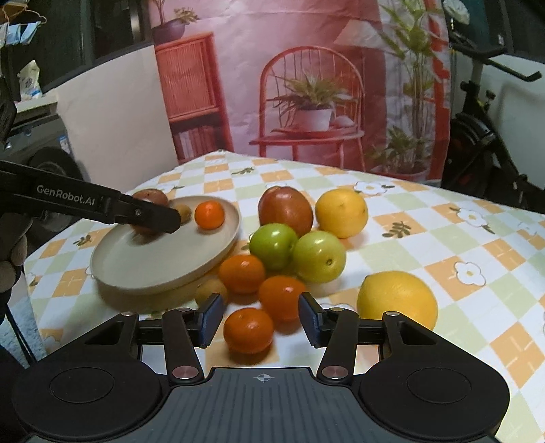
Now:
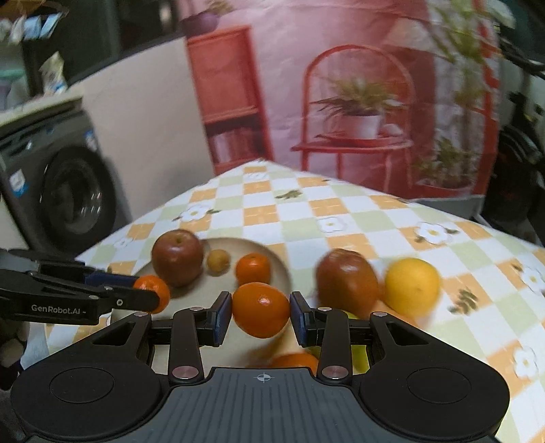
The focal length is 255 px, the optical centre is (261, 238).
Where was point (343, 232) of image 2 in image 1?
hidden
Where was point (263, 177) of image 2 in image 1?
[222, 162]
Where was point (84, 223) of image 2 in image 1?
[58, 223]
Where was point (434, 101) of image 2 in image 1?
[384, 94]
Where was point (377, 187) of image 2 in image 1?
hidden
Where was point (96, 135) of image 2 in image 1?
[70, 139]
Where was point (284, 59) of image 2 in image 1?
[242, 62]
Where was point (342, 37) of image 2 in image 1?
[295, 40]
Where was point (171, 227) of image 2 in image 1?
hidden
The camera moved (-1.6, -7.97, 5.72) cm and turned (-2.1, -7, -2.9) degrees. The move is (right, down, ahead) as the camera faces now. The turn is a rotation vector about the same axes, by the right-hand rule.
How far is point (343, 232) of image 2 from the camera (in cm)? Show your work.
In image 1: hidden, so can't triangulate
Depth by eye ≈ 34.1 cm
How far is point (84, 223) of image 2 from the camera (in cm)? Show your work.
In image 1: (58, 223)
Lens distortion: too large to triangulate
Depth by eye ≈ 96.9 cm
